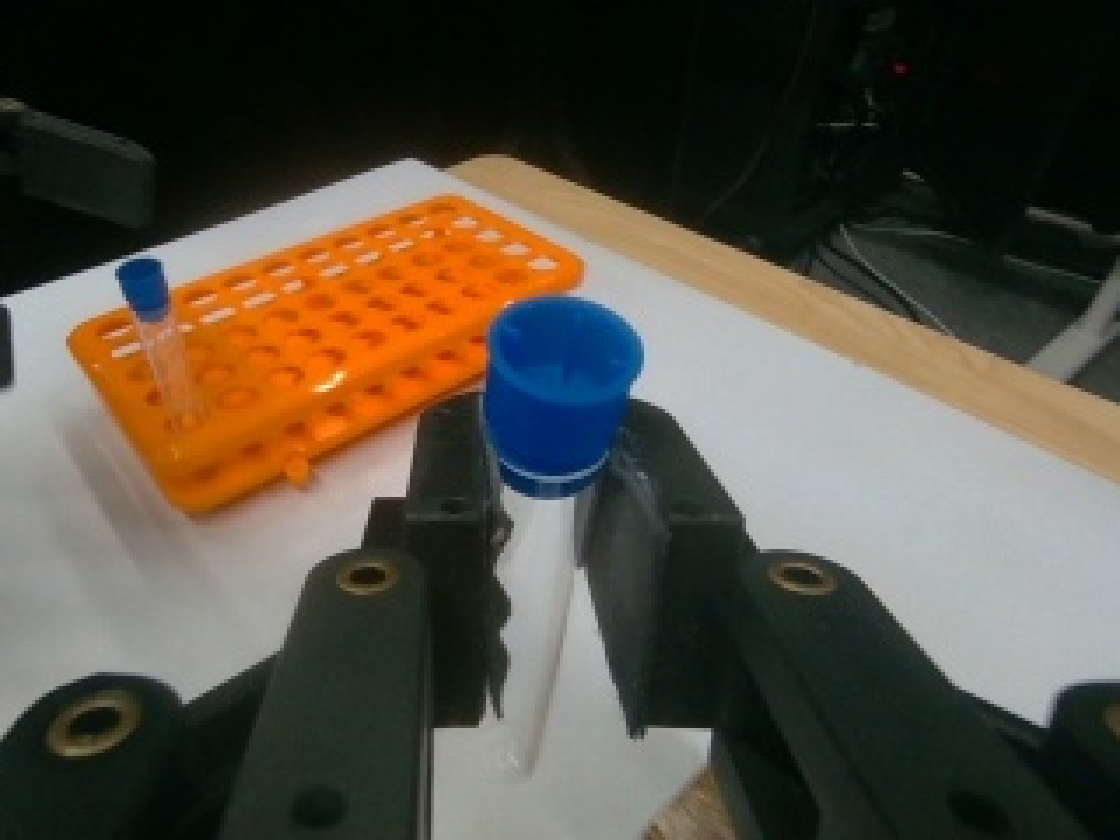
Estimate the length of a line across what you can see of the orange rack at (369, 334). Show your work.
True size ≈ 23.7 cm
Opposite edges: (124, 427), (578, 261)
Size in the image = √((578 − 124)² + (427 − 261)²) = 483 px
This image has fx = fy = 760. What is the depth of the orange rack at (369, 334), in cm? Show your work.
Depth = focal length × true size / size in the image = 760 × 23.7 / 483 = 37.3 cm
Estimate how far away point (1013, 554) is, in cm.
31.1
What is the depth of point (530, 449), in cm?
7.6
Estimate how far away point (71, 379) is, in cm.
41.9
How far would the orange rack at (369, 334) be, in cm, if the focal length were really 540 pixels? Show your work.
Depth = focal length × true size / size in the image = 540 × 23.7 / 483 = 26.5 cm
